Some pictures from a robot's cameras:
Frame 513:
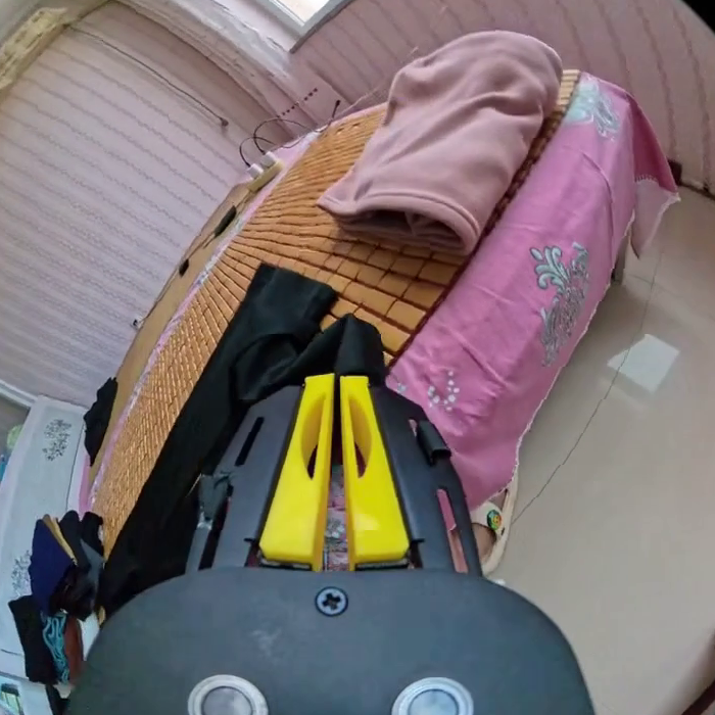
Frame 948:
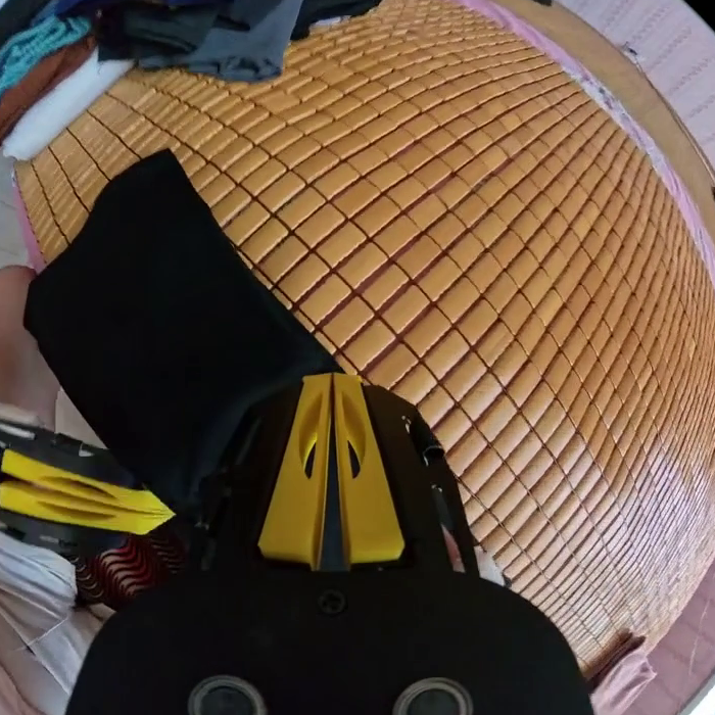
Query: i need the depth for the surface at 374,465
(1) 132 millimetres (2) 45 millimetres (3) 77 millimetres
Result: (3) 77 millimetres
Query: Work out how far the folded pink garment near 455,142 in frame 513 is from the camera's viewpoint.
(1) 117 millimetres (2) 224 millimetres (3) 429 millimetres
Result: (2) 224 millimetres
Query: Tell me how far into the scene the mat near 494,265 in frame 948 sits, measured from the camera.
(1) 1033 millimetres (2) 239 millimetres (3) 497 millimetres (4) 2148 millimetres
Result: (2) 239 millimetres
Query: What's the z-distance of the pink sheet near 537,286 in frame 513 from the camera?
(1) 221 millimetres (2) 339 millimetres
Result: (1) 221 millimetres
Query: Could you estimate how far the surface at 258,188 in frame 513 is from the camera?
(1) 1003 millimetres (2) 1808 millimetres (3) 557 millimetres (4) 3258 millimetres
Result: (1) 1003 millimetres
